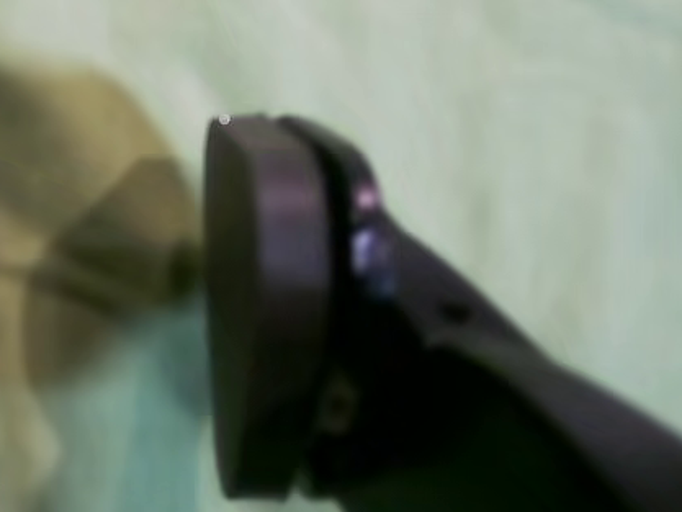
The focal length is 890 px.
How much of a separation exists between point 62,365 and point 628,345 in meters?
0.10

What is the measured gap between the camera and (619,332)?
16.8 centimetres

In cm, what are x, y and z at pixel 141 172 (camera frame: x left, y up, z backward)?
(2.8, 1.2, -12.0)

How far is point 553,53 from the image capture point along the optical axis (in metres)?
0.16

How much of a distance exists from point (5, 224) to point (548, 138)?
9.0 cm

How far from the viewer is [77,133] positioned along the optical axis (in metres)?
0.12

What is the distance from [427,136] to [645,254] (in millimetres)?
46

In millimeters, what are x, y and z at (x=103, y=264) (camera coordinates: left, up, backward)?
(32, -1, -117)

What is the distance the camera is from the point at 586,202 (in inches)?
6.34

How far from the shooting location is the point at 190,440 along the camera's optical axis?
0.401ft

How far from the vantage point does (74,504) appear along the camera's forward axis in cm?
11.2

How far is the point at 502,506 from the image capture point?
80 millimetres

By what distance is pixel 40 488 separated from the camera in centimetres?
11.0

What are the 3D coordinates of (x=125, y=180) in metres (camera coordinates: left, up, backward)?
(0.030, 0.010, -0.119)

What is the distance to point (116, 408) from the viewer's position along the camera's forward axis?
11.6cm
